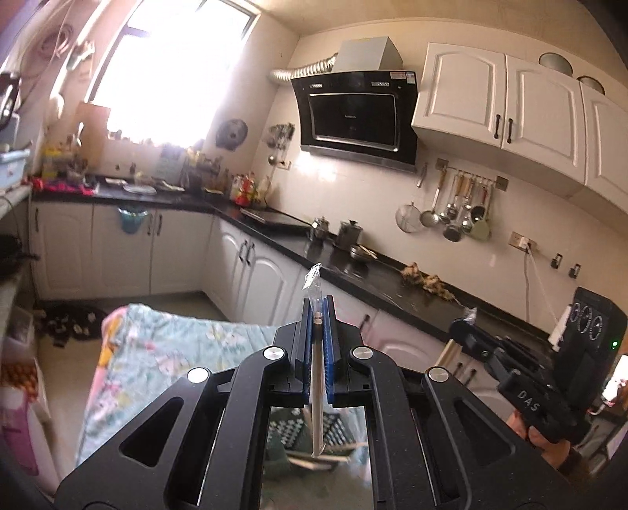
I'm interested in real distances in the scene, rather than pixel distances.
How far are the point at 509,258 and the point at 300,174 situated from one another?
1.54 meters

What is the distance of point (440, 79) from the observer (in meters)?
0.85

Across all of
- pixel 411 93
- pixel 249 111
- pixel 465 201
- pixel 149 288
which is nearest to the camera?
pixel 411 93

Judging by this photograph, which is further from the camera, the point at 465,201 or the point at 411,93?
the point at 465,201

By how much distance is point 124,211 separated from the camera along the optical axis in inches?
38.28

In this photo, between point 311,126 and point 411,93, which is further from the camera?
point 311,126

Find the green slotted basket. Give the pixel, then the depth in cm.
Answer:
[298,434], 32.3 cm

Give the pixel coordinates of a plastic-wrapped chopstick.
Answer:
(317, 396)

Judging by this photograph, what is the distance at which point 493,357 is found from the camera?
0.433ft

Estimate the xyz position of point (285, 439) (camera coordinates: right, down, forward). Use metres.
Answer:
(-0.049, 0.325, 0.319)

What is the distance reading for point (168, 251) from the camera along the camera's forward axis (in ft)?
4.41

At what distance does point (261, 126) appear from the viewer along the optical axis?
2059 millimetres

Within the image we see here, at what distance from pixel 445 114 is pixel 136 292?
2.00m

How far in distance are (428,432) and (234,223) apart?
4.689 feet

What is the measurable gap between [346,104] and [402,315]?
3.995ft

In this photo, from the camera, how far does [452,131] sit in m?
0.86

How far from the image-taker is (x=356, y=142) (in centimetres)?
138.9

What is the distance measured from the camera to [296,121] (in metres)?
1.86

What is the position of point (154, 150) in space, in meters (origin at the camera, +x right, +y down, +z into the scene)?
(-1.221, -0.764, 1.456)
